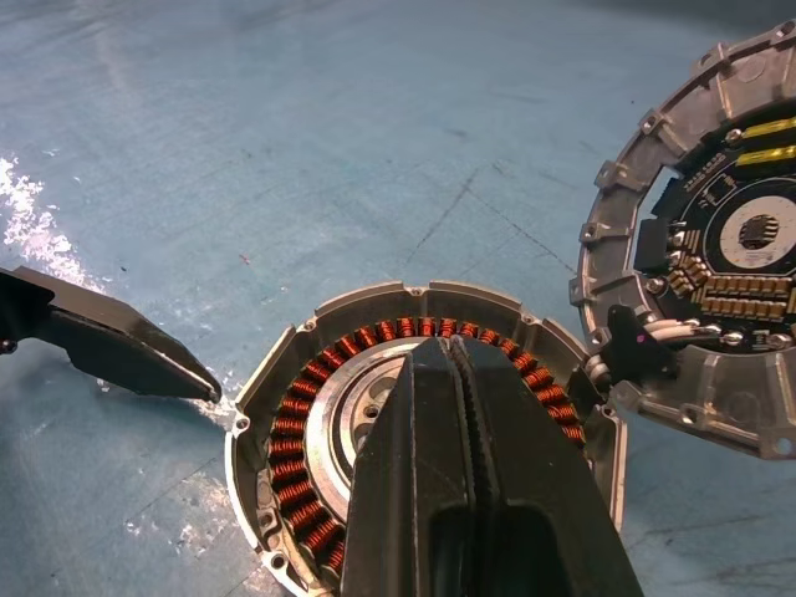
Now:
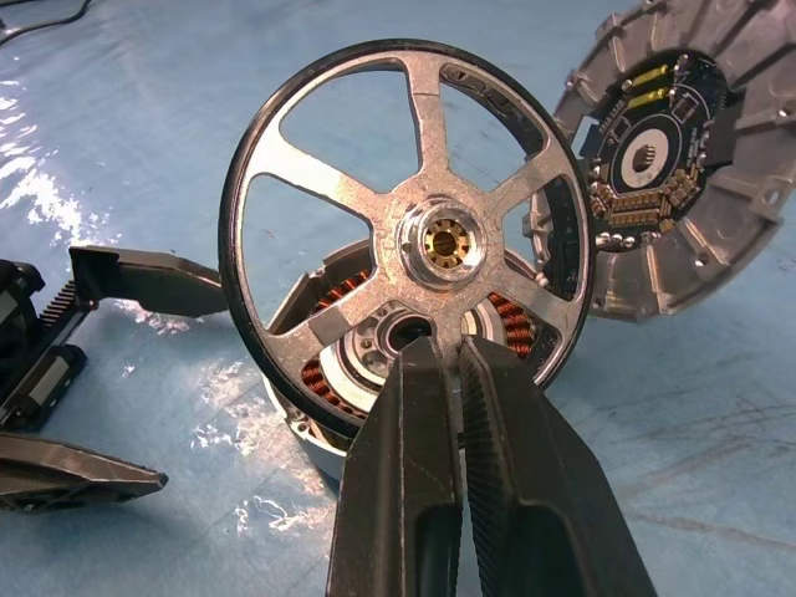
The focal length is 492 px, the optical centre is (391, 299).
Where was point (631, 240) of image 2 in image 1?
[737, 337]
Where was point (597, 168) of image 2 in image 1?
[681, 234]
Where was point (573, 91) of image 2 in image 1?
[652, 135]
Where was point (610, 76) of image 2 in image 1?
[709, 121]
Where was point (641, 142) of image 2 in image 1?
[754, 210]
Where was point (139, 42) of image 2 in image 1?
[115, 24]
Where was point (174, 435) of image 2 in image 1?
[93, 527]
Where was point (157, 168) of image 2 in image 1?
[116, 166]
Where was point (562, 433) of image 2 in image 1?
on the gripper
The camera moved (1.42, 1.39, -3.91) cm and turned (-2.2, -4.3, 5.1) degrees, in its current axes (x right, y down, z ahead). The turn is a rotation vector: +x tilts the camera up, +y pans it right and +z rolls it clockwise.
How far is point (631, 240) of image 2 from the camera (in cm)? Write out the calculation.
In image 1: (737, 337)
Lens distortion: small
Without the rotation = (737, 337) rotated by (2.2, 4.3, -5.1) degrees = (796, 285)
Disparity in x = 796 − 631 = 165 px
Pixels from centre = 796 − 391 = 405 px
Depth = (focal length × move right − pixels from centre × move ahead) ÷ disparity = (492 × 1.42 − 405 × (-3.91)) ÷ 165 = (698.64 − (-1583.55)) ÷ 165 = 2282.19 ÷ 165 = 13.8 cm
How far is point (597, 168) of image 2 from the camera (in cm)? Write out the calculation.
In image 1: (681, 234)
Lens distortion: small
Without the rotation = (681, 234) rotated by (2.2, 4.3, -5.1) degrees = (727, 182)
Disparity in x = 727 − 597 = 130 px
Pixels from centre = 727 − 391 = 336 px
Depth = (focal length × move right − pixels from centre × move ahead) ÷ disparity = (492 × 1.42 − 336 × (-3.91)) ÷ 130 = (698.64 − (-1313.76)) ÷ 130 = 2012.4 ÷ 130 = 15.5 cm
